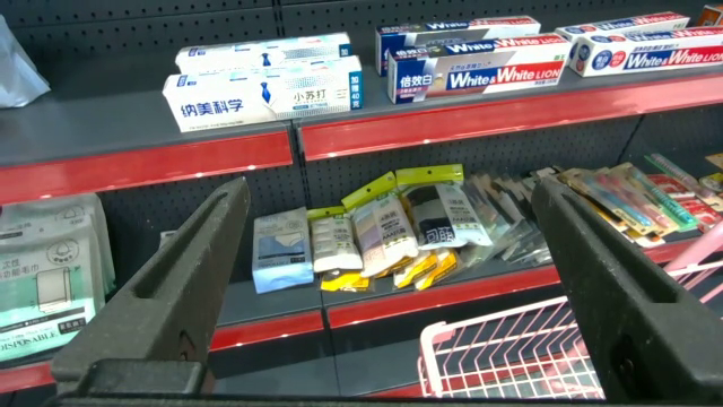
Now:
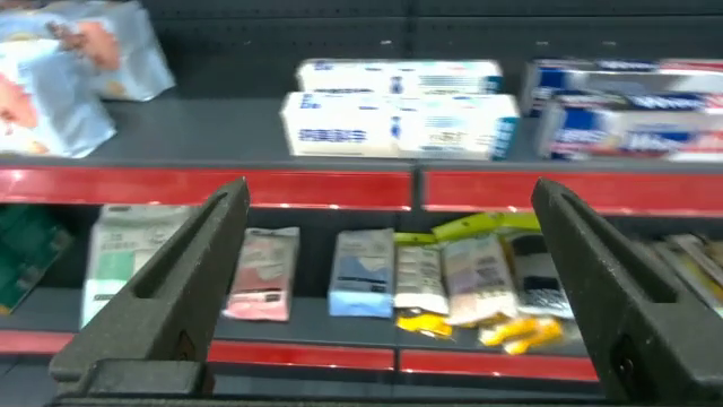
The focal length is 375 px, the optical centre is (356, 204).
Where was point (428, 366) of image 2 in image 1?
[355, 318]
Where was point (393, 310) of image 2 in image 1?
[315, 275]
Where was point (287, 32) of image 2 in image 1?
[162, 30]
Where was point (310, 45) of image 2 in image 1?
[186, 41]
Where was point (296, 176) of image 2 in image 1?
[186, 149]
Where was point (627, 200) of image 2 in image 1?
[462, 127]
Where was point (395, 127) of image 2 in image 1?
[265, 92]
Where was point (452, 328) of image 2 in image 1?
[369, 280]
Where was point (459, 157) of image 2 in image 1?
[325, 112]
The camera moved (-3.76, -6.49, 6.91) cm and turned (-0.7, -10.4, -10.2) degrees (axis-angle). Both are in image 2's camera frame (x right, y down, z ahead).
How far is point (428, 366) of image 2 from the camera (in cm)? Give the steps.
Same point in image 1: (355, 318)
Lens distortion: small
With the camera's turn undone = (355, 318) rotated by (0.7, 10.4, 10.2) degrees = (403, 318)
Parallax in y = 318 - 366 = -48 px
Pixels from centre = 318 - 204 = 114 px
Depth = (focal length · move down - pixels from centre · move ahead) / parallax = (375 · (-6.49) - 114 · 6.91) / (-48) = (-2433.75 - 787.74) / (-48) = -3221.49 / (-48) = 67.1 cm
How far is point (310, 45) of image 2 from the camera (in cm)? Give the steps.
Same point in image 1: (186, 41)
Lens distortion: small
With the camera's turn undone = (186, 41) rotated by (0.7, 10.4, 10.2) degrees = (291, 24)
Parallax in y = 24 - 45 = -21 px
Pixels from centre = 24 - 204 = -180 px
Depth = (focal length · move down - pixels from centre · move ahead) / parallax = (375 · (-6.49) - (-180) · 6.91) / (-21) = (-2433.75 - (-1243.8)) / (-21) = -1189.95 / (-21) = 56.7 cm
